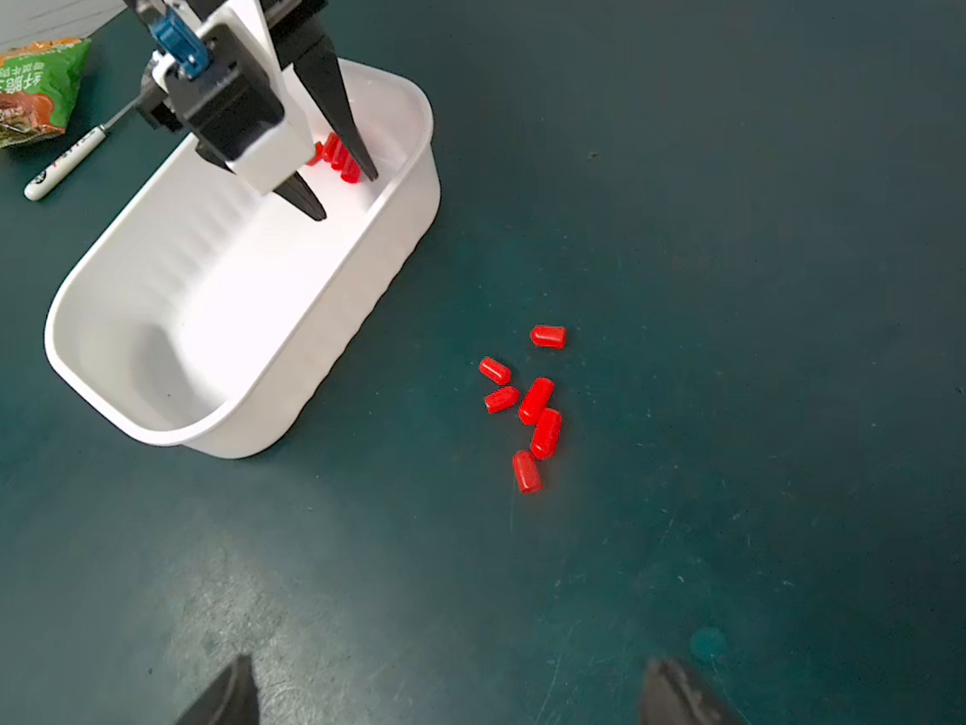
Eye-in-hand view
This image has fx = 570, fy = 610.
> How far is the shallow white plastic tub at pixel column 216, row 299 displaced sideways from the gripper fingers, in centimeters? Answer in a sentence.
The lateral shift required before the jaws line up with the shallow white plastic tub at pixel column 216, row 299 is 16 cm left.
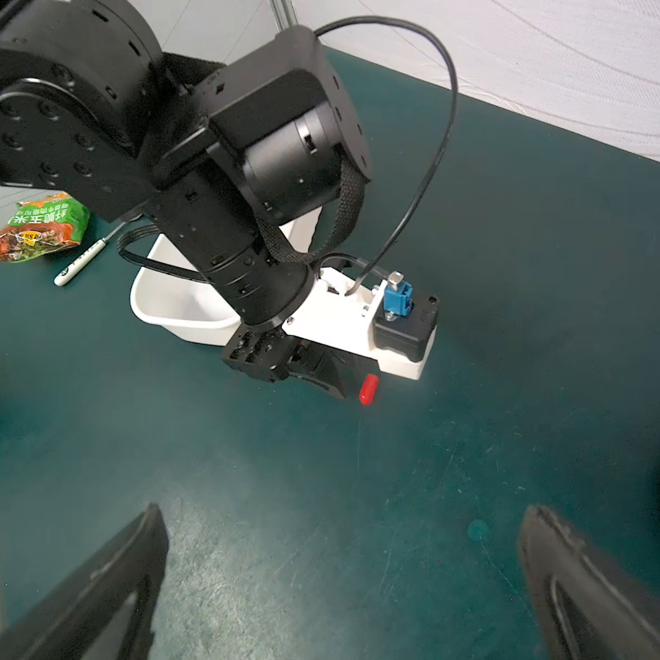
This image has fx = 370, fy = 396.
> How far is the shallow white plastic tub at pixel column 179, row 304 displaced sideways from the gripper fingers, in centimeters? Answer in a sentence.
The lateral shift required before the jaws line up with the shallow white plastic tub at pixel column 179, row 304 is 19 cm left.
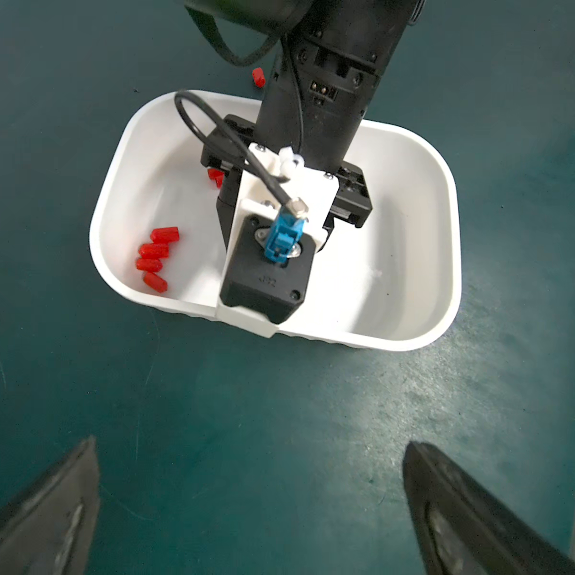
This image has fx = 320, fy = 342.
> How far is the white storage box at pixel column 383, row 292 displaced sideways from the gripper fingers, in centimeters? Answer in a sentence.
The lateral shift required before the jaws line up with the white storage box at pixel column 383, row 292 is 11 cm right.
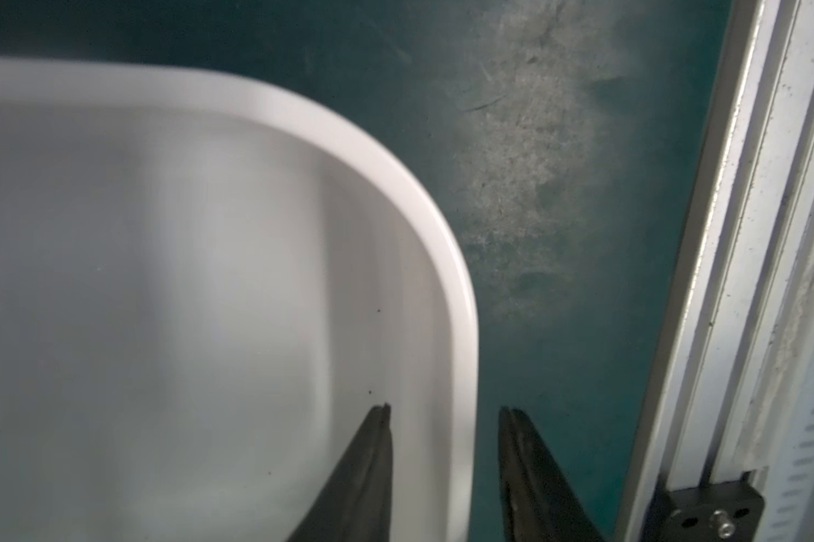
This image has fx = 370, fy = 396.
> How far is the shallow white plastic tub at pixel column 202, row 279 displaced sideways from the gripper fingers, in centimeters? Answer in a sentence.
The lateral shift required before the jaws line up with the shallow white plastic tub at pixel column 202, row 279 is 8 cm left.
